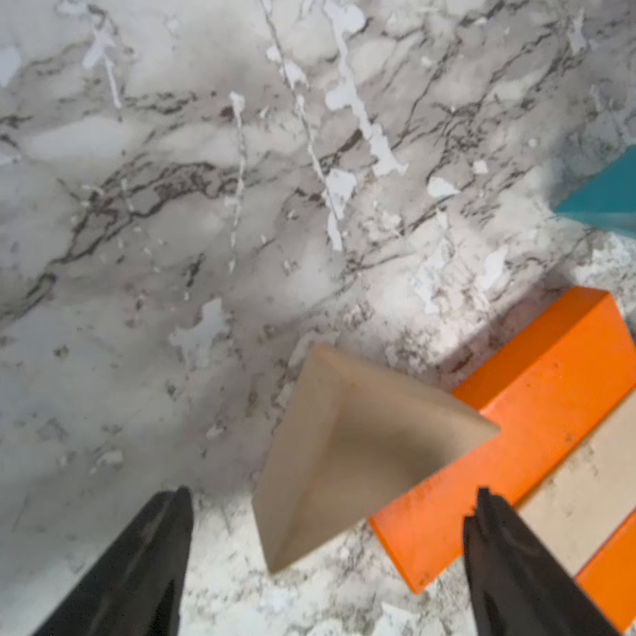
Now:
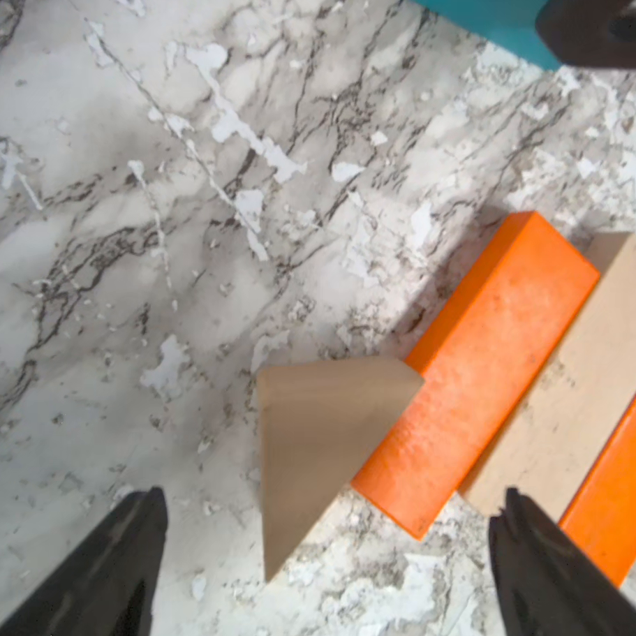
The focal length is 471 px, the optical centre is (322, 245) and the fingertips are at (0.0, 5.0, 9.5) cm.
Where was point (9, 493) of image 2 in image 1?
out of view
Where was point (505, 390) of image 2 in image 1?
[537, 461]
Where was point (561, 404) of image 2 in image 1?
[581, 490]
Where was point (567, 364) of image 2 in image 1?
[597, 451]
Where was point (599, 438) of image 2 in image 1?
[602, 533]
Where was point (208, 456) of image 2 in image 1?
[216, 443]
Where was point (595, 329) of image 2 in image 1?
[628, 425]
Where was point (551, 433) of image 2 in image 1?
[564, 517]
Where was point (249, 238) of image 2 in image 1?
[329, 221]
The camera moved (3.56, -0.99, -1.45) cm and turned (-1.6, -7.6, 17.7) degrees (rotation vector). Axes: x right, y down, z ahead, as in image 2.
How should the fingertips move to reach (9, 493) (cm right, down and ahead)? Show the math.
Same point in image 1: out of view, so can't triangulate
Depth ~ 12.2 cm
Right of the camera ~ -8.1 cm
Down from the camera ~ 6.0 cm
Offset = (right, down, depth) - fingertips = (-8.1, 6.0, 12.2) - (0.0, 5.0, 9.5) = (-8.1, 1.0, 2.7) cm
Would the fingertips close on that exact spot? no
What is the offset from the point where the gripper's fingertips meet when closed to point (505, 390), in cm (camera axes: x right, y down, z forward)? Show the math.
Same point in image 1: (537, 461)
Lens distortion: small
Corrected for the turn = (537, 461) rotated by (1.6, 7.6, -17.7) degrees = (674, 372)
Disparity in x = 674 - 505 = 169 px
Pixels from centre = 674 - 322 = 352 px
Depth = (focal length * move right - pixels from centre * move ahead) / disparity = (471 * 3.56 - 352 * (-1.45)) / 169 = (1676.76 - (-510.4)) / 169 = 2187.16 / 169 = 12.9 cm
Right of the camera ~ 5.1 cm
Down from the camera ~ 3.7 cm
Offset = (right, down, depth) - fingertips = (5.1, 3.7, 12.9) - (0.0, 5.0, 9.5) = (5.1, -1.3, 3.4) cm
Would the fingertips close on that exact spot? no
